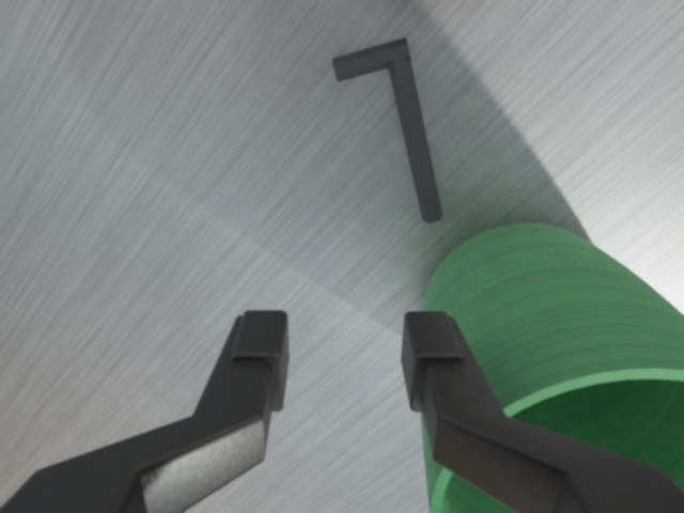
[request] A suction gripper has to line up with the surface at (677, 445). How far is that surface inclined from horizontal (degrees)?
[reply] 88
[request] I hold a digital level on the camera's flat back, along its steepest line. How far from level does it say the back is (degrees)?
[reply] 26
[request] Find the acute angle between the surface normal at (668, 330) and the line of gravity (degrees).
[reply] 89
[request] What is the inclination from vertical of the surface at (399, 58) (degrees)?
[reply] 90
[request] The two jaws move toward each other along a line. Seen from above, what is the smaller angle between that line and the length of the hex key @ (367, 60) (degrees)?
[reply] 74
